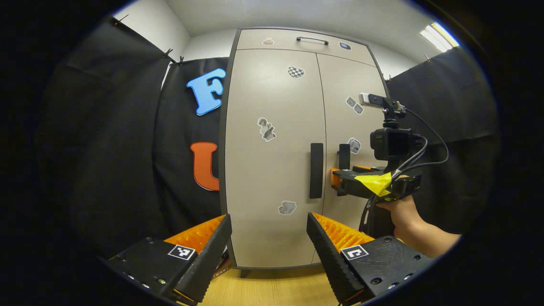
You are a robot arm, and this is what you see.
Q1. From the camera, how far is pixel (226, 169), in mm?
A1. 349

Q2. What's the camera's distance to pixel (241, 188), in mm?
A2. 354

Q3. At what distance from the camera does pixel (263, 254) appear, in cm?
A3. 36.6

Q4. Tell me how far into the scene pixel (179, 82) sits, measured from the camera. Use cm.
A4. 70.5

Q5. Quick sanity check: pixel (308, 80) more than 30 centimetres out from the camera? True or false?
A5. True

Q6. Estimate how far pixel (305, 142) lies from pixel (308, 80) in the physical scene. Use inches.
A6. 7.7

